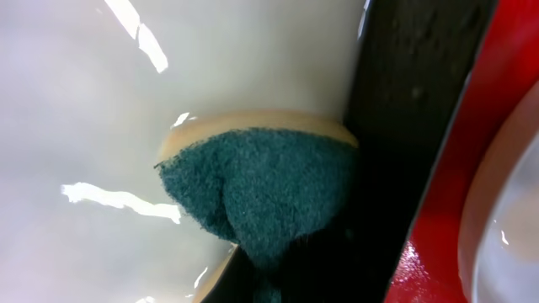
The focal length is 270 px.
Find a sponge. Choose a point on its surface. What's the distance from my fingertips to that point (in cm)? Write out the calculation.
Where the fingertips would meet: at (267, 249), depth ≈ 9.5 cm
Sponge: at (262, 194), depth ≈ 7.6 cm
Forward = object depth − fingertip depth = 7.6 − 9.5 = -1.9 cm
Right of the fingertips ≈ -0.1 cm
Down from the fingertips ≈ -2.2 cm
Total distance = √(forward² + right² + down²) = √((-1.9)² + (-0.1)² + (-2.2)²) = 2.9 cm
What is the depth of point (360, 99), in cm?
8.2
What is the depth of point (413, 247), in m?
0.11
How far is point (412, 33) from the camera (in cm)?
6.1
